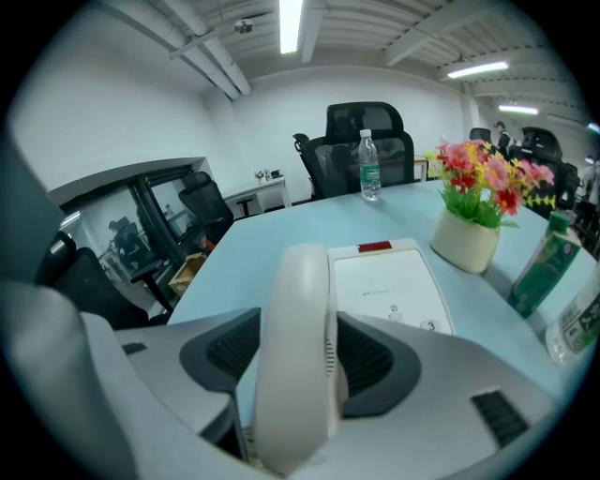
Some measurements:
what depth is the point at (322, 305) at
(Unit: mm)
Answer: It's about 124 millimeters away.
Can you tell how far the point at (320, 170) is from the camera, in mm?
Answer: Close to 556 millimeters.
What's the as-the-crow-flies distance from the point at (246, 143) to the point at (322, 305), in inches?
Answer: Estimated: 118.7 inches.
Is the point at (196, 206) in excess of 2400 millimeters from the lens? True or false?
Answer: False
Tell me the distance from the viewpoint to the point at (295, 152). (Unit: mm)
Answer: About 2423 millimeters from the camera.
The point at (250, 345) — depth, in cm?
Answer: About 8.8 centimeters.
